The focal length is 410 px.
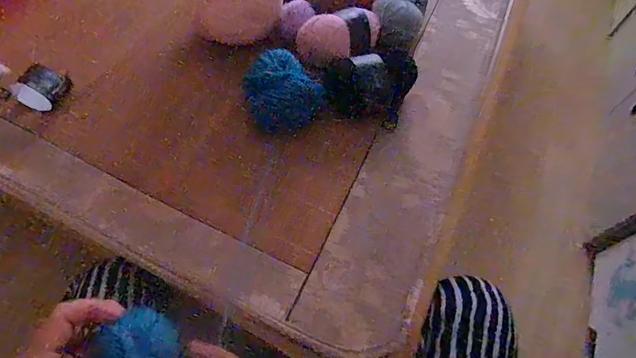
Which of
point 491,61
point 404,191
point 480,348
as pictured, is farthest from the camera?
point 491,61

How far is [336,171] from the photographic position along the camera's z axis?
53.3cm

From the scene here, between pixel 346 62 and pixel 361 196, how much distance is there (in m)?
0.20

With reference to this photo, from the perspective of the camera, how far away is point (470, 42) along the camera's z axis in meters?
0.69

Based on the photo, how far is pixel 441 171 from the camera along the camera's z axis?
0.55 m

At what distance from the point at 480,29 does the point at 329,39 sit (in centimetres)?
29.6

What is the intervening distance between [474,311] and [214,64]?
442 millimetres

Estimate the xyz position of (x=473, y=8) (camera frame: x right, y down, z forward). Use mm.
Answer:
(277, -305, 743)

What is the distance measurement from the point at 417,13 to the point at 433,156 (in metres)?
0.24

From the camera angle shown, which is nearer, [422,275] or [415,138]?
[422,275]

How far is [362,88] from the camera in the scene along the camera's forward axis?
577mm

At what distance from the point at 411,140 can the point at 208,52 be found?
303 millimetres

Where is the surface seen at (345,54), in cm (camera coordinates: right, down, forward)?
(3.8, -17.6, 57.9)

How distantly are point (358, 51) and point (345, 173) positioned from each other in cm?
18.5

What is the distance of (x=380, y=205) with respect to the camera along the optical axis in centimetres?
51.8

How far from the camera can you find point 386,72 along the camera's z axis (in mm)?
585

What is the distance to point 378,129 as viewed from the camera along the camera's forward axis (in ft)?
1.87

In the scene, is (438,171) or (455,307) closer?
(455,307)

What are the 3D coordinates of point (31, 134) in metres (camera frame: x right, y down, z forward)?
(-0.380, -0.059, 0.516)

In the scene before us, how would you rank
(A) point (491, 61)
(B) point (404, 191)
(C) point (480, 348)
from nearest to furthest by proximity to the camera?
(C) point (480, 348) → (B) point (404, 191) → (A) point (491, 61)

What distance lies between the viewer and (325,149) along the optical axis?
1.781ft

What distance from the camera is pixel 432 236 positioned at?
1.650 ft

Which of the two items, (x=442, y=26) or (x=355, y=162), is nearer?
(x=355, y=162)
